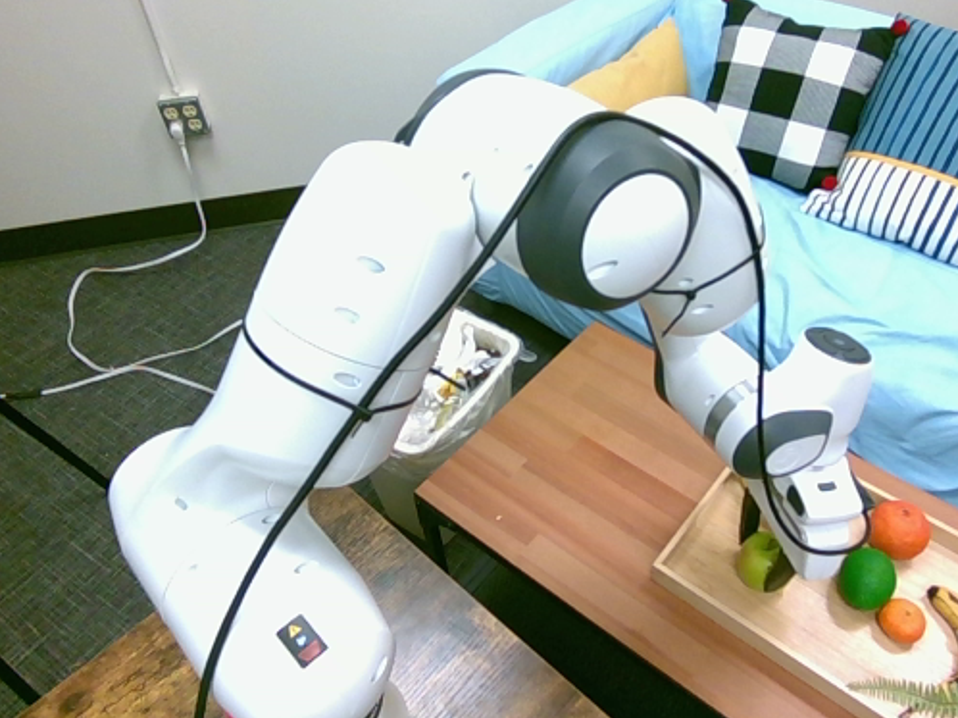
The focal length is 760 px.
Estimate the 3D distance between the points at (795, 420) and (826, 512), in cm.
13.2
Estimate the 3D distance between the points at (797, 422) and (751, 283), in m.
0.22
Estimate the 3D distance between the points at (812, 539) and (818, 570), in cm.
4.3
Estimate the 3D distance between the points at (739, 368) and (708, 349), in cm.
3.9
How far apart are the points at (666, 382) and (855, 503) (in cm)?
22.7
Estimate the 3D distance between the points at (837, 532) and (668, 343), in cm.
27.0
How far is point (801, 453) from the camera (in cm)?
71.3
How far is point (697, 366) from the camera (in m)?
0.76
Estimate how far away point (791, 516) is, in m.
0.83
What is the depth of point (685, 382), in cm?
76.3
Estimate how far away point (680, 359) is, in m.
0.76
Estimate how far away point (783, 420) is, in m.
0.69
